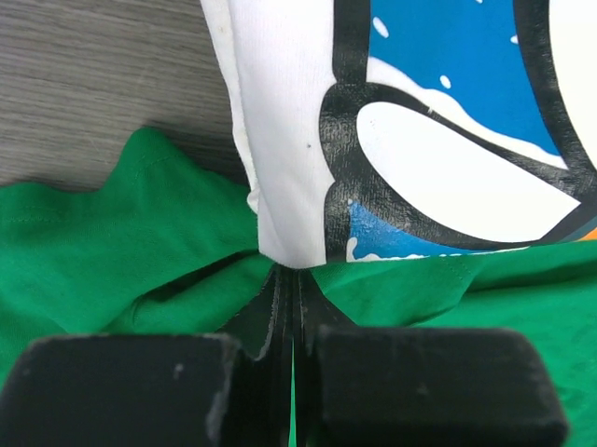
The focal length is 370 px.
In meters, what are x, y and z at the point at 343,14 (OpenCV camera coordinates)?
(0.009, -0.042, 0.073)

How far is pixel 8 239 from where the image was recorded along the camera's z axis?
151mm

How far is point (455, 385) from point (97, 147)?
0.588ft

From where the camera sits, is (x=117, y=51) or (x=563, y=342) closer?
(x=117, y=51)

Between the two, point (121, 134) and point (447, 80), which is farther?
point (121, 134)

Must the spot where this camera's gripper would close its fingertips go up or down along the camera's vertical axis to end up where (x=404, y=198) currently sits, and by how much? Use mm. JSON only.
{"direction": "up", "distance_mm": 25}

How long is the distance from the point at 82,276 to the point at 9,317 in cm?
5.6

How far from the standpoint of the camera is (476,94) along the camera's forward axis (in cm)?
8.8

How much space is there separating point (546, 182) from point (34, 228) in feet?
0.615

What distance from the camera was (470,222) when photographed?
0.339 ft

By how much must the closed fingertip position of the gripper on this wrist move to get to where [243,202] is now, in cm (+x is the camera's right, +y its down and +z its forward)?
(-1.8, -2.7, -0.7)

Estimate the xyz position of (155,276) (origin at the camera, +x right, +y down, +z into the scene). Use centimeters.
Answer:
(-5.8, 2.0, 14.6)

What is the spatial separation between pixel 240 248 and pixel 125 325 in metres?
0.079

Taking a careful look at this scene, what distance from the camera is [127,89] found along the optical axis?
0.514 feet

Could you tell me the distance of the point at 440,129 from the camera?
0.294ft

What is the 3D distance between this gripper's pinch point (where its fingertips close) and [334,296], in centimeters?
6.6

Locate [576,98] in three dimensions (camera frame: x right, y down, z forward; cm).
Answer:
(7.1, -3.3, 9.2)

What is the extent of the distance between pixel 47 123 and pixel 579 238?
211 mm

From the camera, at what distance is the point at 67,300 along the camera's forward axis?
152mm

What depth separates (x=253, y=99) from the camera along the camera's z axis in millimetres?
81

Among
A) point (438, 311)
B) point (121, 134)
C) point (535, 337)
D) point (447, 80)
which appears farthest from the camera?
point (535, 337)

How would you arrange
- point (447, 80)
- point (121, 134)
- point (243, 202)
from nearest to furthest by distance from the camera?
point (447, 80) < point (243, 202) < point (121, 134)

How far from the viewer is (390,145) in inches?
3.47

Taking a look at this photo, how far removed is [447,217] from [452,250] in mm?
12

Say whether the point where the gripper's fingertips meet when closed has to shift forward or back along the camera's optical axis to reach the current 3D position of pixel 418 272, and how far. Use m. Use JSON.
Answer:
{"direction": "forward", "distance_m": 0.059}

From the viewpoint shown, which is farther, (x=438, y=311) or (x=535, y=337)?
(x=535, y=337)

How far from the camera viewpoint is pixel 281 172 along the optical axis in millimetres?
89
